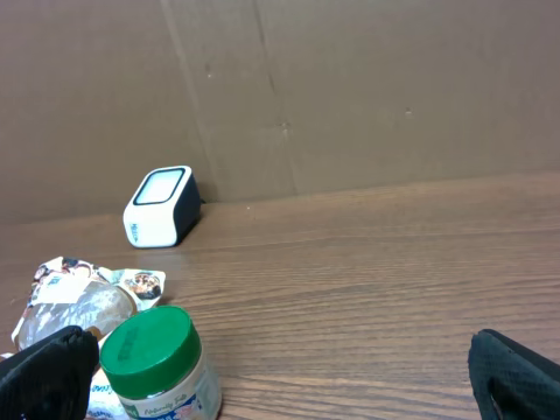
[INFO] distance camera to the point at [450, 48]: 19.8 inches
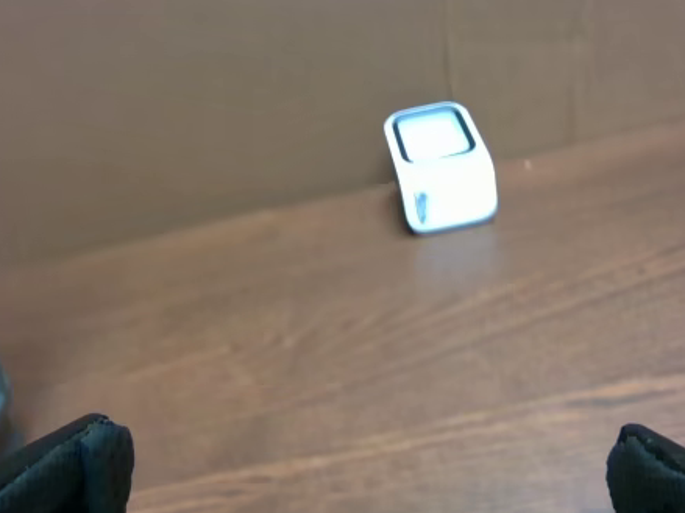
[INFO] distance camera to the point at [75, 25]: 21.3 inches
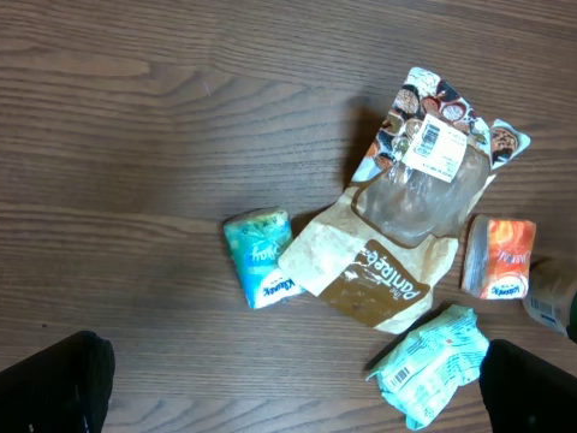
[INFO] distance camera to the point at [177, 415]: 13.6 inches
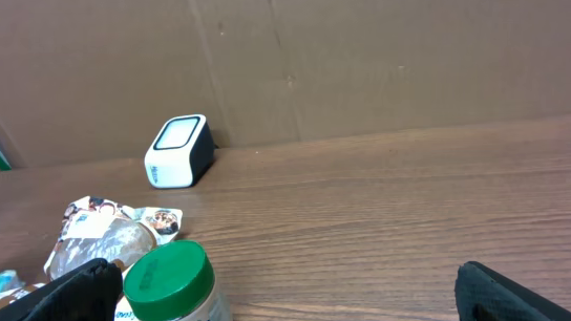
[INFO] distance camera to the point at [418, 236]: 14.2 inches
